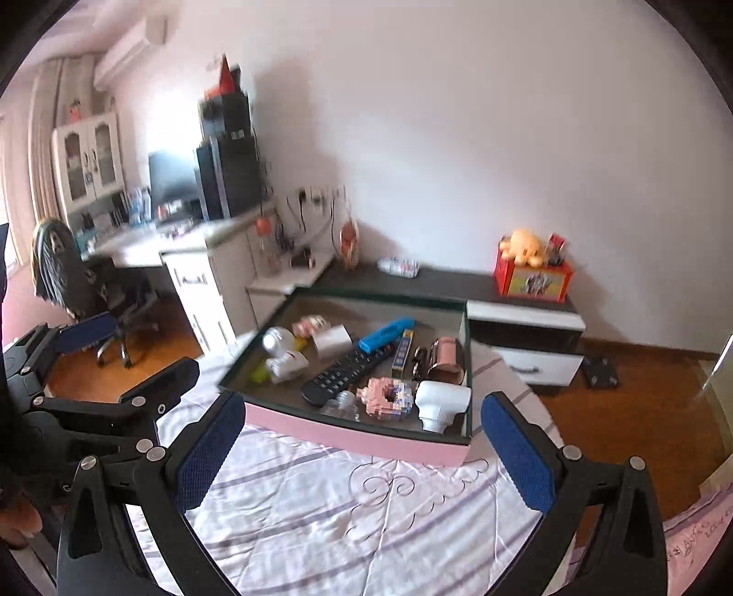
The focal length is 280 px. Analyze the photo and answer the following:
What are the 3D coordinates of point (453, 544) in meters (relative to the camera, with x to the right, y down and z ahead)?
(0.084, 0.210, 0.182)

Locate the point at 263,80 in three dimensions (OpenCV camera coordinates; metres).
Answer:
(-0.483, -1.147, 0.970)

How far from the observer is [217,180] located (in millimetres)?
978

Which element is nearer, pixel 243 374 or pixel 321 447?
pixel 321 447

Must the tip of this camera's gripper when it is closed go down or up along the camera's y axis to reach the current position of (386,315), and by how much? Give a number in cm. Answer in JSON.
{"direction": "up", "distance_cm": 3.4}

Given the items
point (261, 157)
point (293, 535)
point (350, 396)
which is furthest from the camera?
point (261, 157)

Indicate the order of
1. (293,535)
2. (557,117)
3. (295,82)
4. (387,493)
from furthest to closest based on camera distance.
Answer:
(295,82) > (557,117) > (387,493) > (293,535)

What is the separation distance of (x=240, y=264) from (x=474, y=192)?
1072 mm

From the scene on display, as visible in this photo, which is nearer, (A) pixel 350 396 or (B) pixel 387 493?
(B) pixel 387 493

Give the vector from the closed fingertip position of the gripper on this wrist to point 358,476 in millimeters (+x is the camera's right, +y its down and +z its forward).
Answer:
(-4, 130, 126)

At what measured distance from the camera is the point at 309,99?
1.006 meters

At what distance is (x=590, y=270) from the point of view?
109.3 centimetres

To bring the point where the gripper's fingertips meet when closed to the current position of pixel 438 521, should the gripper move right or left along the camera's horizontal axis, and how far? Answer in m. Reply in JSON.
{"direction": "right", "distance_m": 0.071}

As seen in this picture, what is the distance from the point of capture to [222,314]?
1.103 m

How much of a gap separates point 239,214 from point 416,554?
1.294 metres

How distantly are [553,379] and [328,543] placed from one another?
1.257 meters

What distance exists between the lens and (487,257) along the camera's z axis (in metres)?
1.238

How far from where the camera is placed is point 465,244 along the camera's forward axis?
1.233 metres

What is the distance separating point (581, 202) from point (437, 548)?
1420 mm

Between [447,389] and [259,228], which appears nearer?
[447,389]

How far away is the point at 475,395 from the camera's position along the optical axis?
328mm

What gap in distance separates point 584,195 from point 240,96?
1645 millimetres

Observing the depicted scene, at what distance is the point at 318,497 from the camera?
0.236 meters

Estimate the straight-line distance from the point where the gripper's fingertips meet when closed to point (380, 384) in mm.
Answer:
197

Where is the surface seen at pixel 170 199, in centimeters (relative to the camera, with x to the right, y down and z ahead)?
(-112.5, -67.1, 128.3)

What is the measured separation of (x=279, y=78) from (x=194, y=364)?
144.9cm

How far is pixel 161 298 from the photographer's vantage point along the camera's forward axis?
201.1cm
